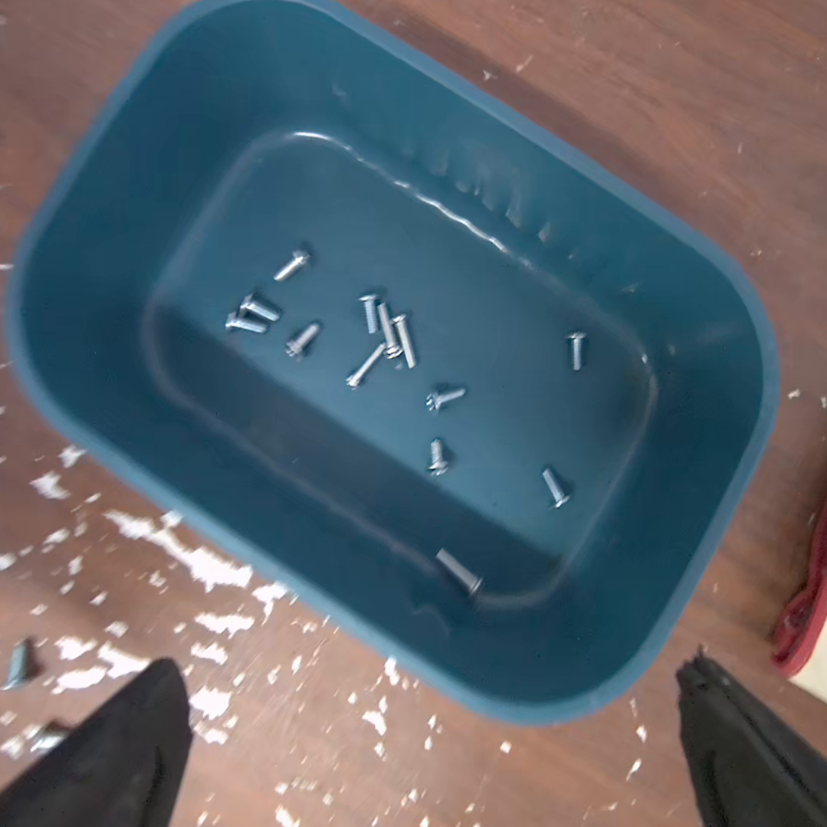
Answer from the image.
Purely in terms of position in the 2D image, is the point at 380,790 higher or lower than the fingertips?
lower
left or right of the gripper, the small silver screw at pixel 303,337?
left
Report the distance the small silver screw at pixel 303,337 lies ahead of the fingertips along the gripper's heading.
6.1 inches
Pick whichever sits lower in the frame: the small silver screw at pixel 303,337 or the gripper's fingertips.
the gripper's fingertips
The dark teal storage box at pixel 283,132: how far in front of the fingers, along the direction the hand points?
7.8 inches
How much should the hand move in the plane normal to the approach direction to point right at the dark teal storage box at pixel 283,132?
left by 2.7 inches and up by 3.3 inches
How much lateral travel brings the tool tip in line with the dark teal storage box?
left by 2.7 inches
